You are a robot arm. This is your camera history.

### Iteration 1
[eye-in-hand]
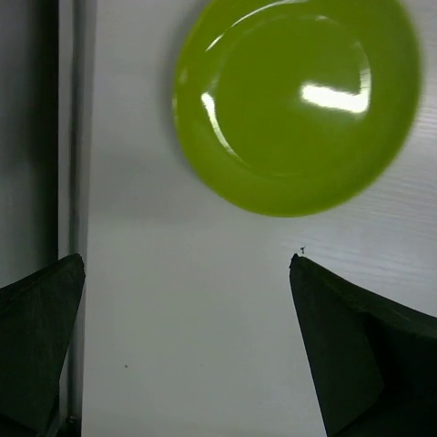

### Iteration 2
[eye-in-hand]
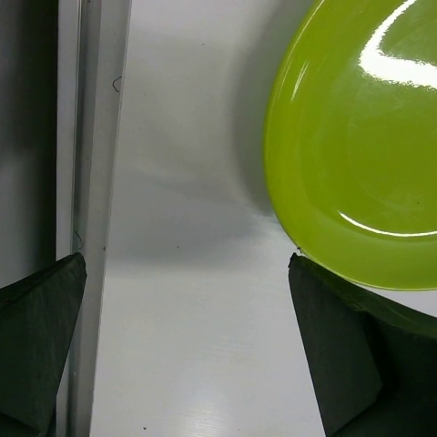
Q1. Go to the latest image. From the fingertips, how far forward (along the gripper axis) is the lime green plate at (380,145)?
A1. 3.4 cm forward.

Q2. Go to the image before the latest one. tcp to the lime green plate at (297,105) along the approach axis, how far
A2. 11.4 cm ahead.

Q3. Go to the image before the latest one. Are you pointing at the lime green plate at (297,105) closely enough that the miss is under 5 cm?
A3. Nope.

